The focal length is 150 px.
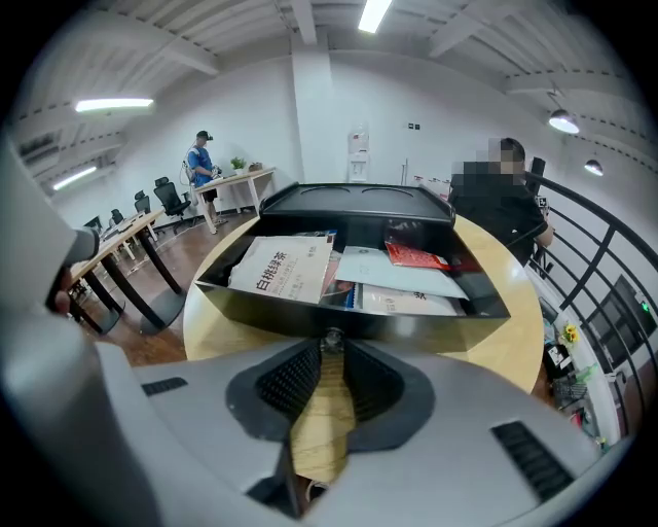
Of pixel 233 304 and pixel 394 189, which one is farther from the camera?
pixel 394 189

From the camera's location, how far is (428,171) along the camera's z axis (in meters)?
2.28

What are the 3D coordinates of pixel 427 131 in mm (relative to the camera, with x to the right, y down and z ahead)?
(1652, -2189, 1892)

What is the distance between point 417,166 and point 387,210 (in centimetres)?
304.4

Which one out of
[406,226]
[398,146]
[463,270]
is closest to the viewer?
[463,270]

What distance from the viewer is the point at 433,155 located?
2.12 metres

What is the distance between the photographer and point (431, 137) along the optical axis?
76.38 inches

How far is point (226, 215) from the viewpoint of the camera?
9.311ft

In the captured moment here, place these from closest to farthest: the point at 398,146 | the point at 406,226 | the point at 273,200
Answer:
1. the point at 406,226
2. the point at 273,200
3. the point at 398,146

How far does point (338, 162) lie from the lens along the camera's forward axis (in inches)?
92.44

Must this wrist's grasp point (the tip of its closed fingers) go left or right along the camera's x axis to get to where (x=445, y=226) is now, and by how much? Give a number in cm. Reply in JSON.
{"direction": "right", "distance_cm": 13.8}

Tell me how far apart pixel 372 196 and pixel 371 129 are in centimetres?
277.6

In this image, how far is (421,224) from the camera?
0.16m

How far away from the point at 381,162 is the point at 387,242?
2.83m

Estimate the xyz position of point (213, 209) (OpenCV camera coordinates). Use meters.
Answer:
(-2.103, -0.939, 2.360)

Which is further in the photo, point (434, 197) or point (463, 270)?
point (434, 197)

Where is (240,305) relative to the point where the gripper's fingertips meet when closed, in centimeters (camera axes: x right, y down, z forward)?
(-7.1, -1.5, 1.5)

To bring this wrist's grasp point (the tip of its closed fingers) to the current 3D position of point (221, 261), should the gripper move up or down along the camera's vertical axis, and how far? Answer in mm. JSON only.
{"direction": "up", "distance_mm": 52}

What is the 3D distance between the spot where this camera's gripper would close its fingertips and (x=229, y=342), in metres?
0.09

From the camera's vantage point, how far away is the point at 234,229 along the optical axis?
7.338ft

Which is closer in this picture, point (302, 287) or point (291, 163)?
point (302, 287)

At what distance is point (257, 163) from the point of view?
92.20 inches

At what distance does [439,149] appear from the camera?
202.9cm

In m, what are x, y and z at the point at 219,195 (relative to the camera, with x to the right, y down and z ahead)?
(-2.264, -1.366, 2.674)

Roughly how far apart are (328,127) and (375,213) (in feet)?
8.62

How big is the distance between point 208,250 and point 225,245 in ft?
6.76

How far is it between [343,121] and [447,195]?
7.329 feet
